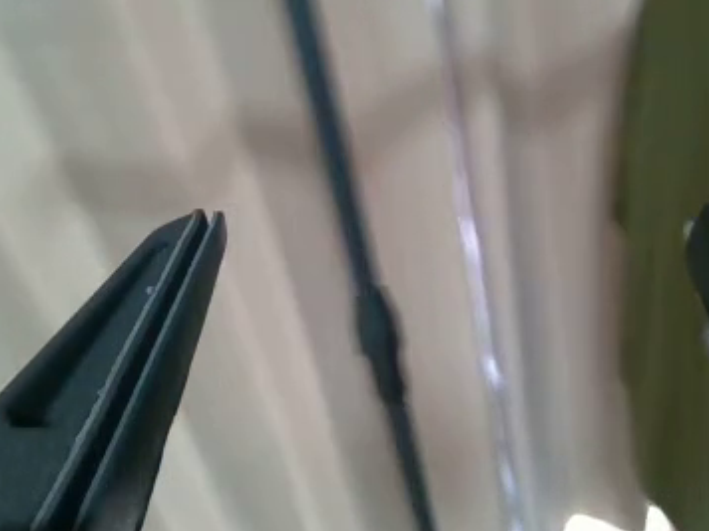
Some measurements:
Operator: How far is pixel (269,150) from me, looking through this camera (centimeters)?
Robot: about 57.6 centimeters
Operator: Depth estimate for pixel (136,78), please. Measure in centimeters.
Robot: about 52.8 centimeters
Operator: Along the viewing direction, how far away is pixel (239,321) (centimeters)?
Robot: about 66.7 centimeters
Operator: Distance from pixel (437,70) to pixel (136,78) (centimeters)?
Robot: about 24.7 centimeters
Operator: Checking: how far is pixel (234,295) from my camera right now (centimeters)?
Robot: about 65.0 centimeters
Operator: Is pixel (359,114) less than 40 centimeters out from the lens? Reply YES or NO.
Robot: NO
